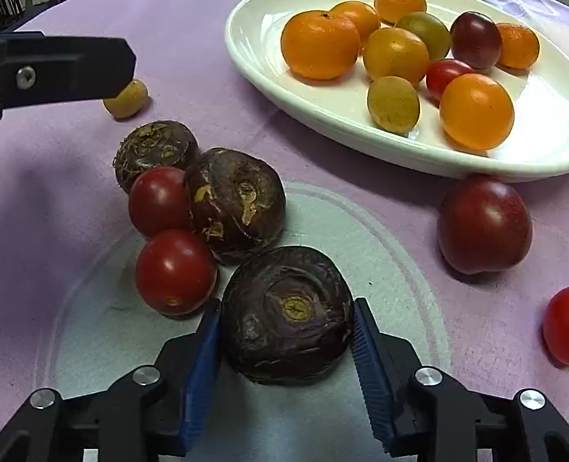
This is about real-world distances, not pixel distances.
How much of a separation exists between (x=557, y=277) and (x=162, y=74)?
10.39 inches

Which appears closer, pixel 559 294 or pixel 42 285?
pixel 559 294

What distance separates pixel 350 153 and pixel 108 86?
119 mm

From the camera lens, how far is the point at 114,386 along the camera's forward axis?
7.1 cm

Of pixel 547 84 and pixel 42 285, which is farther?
pixel 547 84

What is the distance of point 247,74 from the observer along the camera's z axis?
0.16 metres

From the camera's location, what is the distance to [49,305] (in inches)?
5.11

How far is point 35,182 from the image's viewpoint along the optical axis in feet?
0.56

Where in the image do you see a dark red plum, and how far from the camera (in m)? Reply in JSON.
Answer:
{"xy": [484, 225], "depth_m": 0.113}

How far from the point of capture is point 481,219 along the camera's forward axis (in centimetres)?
11.4

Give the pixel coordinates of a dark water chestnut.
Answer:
(287, 316)

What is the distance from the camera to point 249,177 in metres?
0.13

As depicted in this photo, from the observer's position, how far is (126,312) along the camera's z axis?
130 mm

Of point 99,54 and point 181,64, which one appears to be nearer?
point 99,54

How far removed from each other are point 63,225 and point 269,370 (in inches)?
4.91

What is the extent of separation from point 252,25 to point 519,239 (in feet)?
0.67

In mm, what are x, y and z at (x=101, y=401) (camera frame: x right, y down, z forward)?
(-40, 38, 65)

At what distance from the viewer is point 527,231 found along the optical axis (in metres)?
0.11

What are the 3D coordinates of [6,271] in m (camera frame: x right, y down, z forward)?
(-0.138, 0.021, 0.139)
